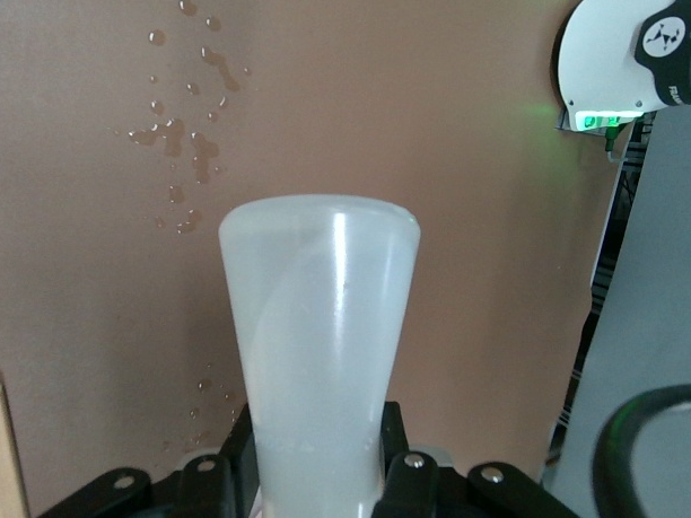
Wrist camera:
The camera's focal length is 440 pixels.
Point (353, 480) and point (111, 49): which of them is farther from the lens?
When point (353, 480) and point (111, 49) are compared by camera distance, the farther is point (111, 49).
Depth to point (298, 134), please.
The distance from the camera to point (298, 134) is 39.2 centimeters.
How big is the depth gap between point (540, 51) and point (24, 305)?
The depth offset of point (540, 51) relative to point (24, 305) is 21.8 centimeters.
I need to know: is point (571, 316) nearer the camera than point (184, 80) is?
nope
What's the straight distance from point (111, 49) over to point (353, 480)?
A straight line from point (111, 49) to point (353, 480) would be 31.7 centimeters long.
